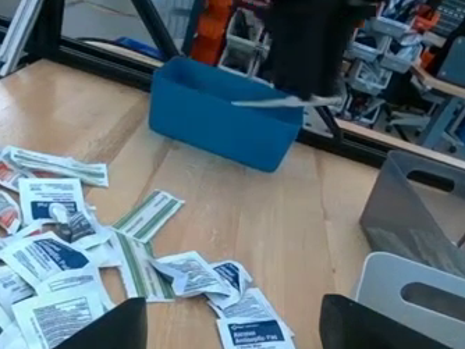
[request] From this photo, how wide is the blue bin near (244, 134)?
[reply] 17.8 cm.
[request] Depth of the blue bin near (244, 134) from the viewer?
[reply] 53.2 cm.
